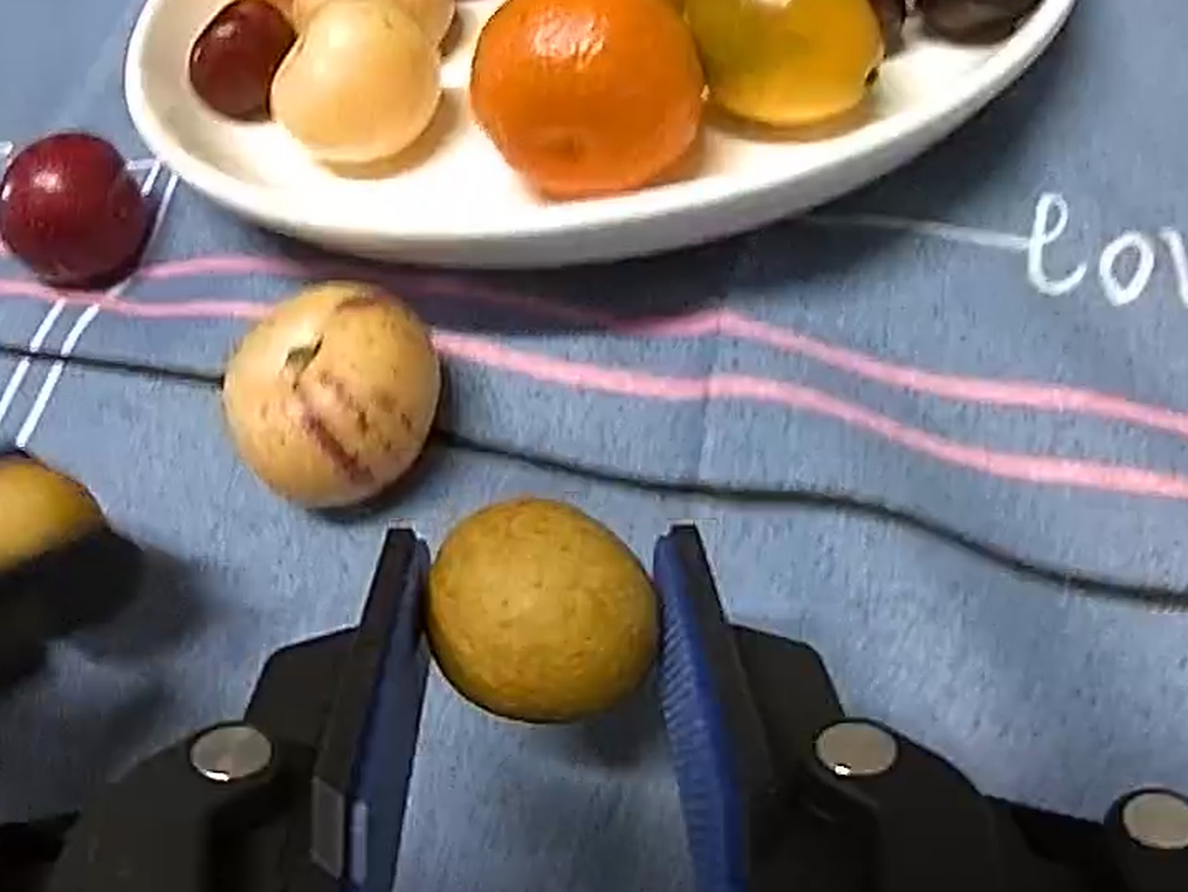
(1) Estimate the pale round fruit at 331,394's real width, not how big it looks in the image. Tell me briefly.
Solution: Roughly 1.6 inches.
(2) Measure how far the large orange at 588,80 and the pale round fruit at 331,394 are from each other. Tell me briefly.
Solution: Best guess: 2.9 inches.
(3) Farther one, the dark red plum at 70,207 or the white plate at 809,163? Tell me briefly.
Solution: The dark red plum.
